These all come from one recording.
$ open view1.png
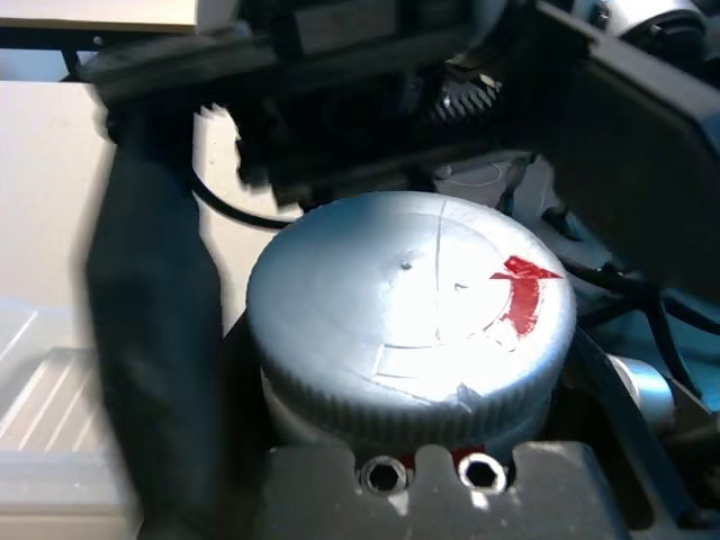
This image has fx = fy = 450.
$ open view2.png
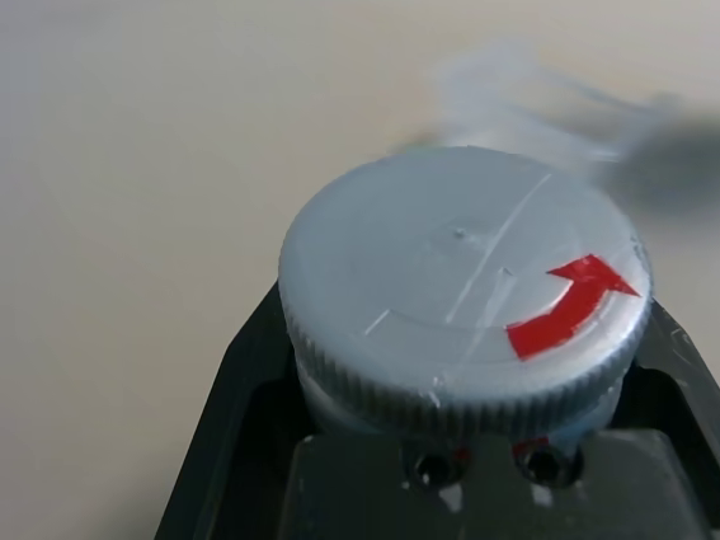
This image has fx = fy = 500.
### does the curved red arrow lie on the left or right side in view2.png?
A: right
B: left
A

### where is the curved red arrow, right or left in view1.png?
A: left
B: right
B

